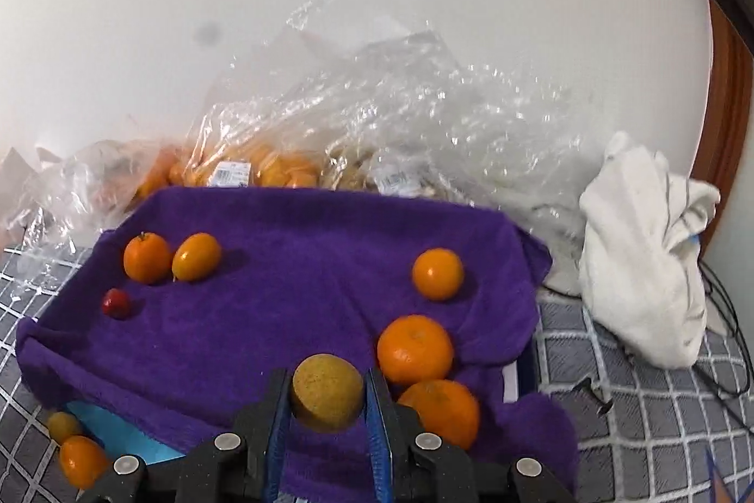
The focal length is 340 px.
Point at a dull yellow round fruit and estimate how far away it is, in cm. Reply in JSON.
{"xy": [328, 400], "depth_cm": 10.4}
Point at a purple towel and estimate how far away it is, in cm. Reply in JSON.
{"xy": [266, 314], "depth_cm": 22.0}
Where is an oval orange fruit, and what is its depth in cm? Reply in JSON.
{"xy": [195, 257], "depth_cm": 23.6}
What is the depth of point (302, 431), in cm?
16.0
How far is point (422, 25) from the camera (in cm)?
26.5
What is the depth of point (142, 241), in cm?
23.7
